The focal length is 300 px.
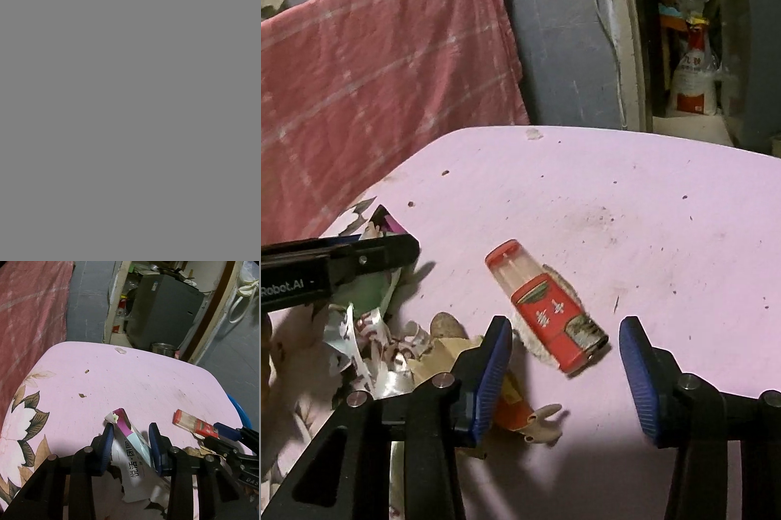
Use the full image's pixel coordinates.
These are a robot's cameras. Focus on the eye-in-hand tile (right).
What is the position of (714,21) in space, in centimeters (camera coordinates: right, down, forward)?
(86.3, -112.8, 84.8)

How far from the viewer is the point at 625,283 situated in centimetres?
13.9

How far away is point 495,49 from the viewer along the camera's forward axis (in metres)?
0.470

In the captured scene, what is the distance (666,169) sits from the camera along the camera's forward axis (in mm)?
192

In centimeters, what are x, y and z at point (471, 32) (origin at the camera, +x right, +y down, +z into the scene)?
(-10.1, -38.6, 40.4)

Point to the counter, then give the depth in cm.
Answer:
(712,232), 14.3 cm

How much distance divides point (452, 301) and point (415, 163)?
0.214 metres

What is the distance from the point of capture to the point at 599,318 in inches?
5.14

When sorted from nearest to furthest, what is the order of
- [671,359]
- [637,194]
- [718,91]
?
[671,359], [637,194], [718,91]

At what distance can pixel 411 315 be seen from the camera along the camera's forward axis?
0.529ft

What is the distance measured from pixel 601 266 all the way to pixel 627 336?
0.188ft

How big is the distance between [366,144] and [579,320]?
340mm

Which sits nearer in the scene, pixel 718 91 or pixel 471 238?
pixel 471 238

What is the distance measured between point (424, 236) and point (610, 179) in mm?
139

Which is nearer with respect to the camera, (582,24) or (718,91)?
(582,24)

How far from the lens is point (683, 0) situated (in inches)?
37.19

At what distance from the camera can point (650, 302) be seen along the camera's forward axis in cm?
12.8

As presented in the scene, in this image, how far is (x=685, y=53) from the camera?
1.014 metres
